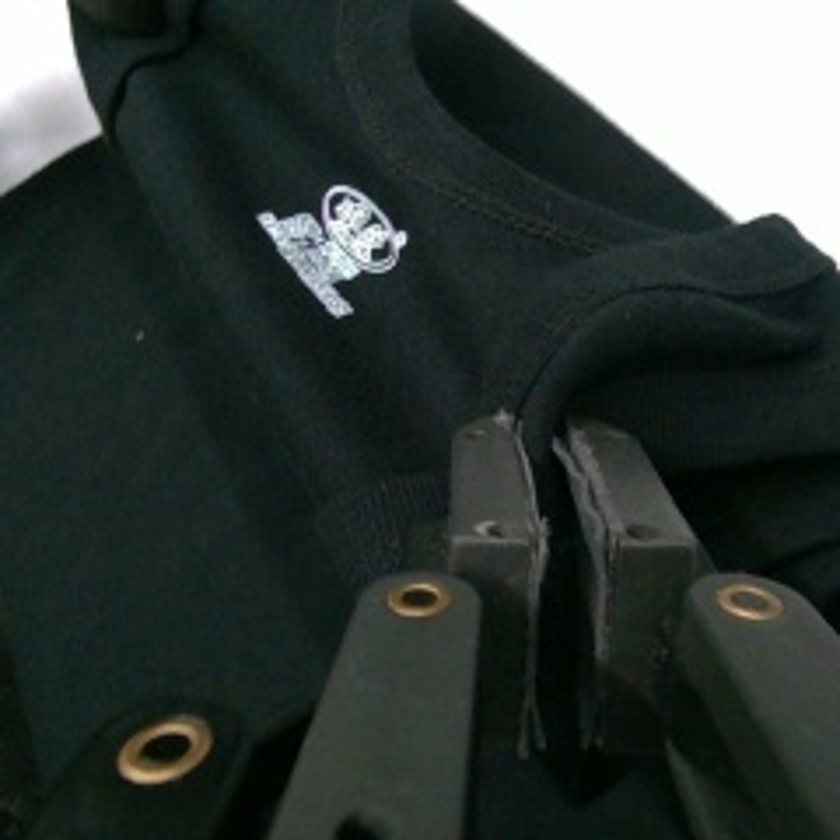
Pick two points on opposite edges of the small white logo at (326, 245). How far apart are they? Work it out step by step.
True size ≈ 1.9 cm
Endpoints: (298, 271), (371, 206)
Size in pixels = sqrt((371 - 298)^2 + (271 - 206)^2) = 98 px
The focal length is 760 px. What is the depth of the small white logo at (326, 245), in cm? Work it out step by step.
Distance from the camera = focal length * true size / size in pixels = 760 * 1.9 / 98 = 14.7 cm
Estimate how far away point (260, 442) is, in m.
0.198
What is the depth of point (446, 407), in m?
0.118
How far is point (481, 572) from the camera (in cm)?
7.5
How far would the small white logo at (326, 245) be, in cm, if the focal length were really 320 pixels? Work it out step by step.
Distance from the camera = focal length * true size / size in pixels = 320 * 1.9 / 98 = 6.2 cm
